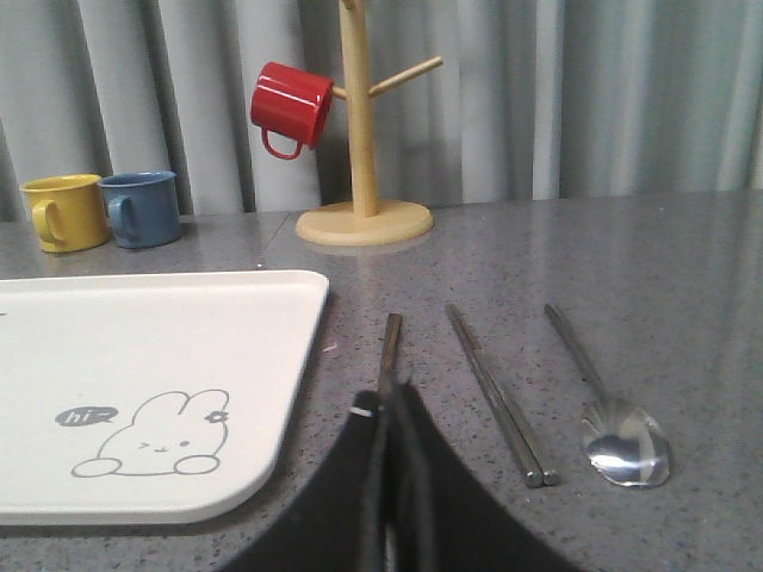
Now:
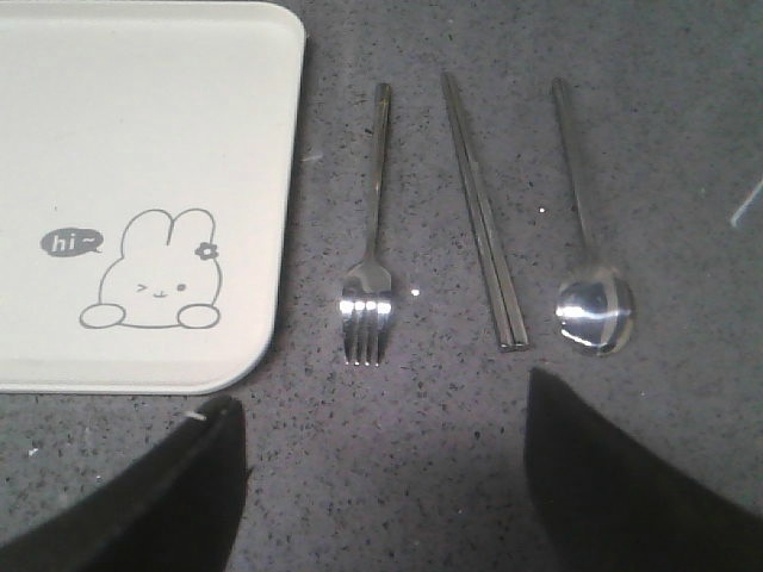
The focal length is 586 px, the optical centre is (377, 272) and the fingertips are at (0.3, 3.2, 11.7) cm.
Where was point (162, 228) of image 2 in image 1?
[177, 403]
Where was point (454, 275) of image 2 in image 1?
[470, 428]
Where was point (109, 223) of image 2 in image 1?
[127, 402]
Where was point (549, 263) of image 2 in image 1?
[568, 418]
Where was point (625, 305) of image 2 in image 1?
[659, 443]
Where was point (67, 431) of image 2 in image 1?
[20, 569]
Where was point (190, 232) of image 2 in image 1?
[203, 405]
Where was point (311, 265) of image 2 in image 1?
[321, 425]
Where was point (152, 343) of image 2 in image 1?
[142, 487]
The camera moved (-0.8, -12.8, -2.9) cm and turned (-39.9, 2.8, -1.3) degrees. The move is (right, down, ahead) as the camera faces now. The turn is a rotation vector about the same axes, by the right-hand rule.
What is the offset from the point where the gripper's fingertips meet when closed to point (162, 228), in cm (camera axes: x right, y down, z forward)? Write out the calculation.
Match in image 1: (177, 403)
Lens distortion: small
Without the rotation = (177, 403) rotated by (39.9, -2.8, 1.3) degrees = (123, -38)
Shift in y = -38 - 228 = -266 px
Pixels from centre = -38 - 272 = -310 px
Depth = (focal length * move down - pixels from centre * move ahead) / shift = (586 * (-12.8) - (-310) * (-2.9)) / (-266) = (-7500.8 - 899) / (-266) = -8399.8 / (-266) = 31.6 cm
Right of the camera = (x - centre x) * depth / focal length = (162 - 377) * 31.6 / 586 = -11.6 cm
Down from the camera = (y - centre y) * depth / focal length = (228 - 272) * 31.6 / 586 = -2.4 cm
Offset = (right, down, depth) - fingertips = (-11.6, -2.4, 31.6) - (0.3, 3.2, 11.7) = (-11.9, -5.6, 19.9) cm
Between the fingers? no
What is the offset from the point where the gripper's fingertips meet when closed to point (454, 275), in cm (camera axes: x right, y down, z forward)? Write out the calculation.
Match in image 1: (470, 428)
Lens distortion: small
Without the rotation = (470, 428) rotated by (39.9, -2.8, 1.3) degrees = (446, 1)
Shift in y = 1 - 275 = -274 px
Pixels from centre = 1 - 272 = -271 px
Depth = (focal length * move down - pixels from centre * move ahead) / shift = (586 * (-12.8) - (-271) * (-2.9)) / (-274) = (-7500.8 - 785.9) / (-274) = -8286.7 / (-274) = 30.2 cm
Right of the camera = (x - centre x) * depth / focal length = (454 - 377) * 30.2 / 586 = 4.0 cm
Down from the camera = (y - centre y) * depth / focal length = (275 - 272) * 30.2 / 586 = 0.2 cm
Offset = (right, down, depth) - fingertips = (4.0, 0.2, 30.2) - (0.3, 3.2, 11.7) = (3.7, -3.0, 18.5) cm
Between the fingers? no
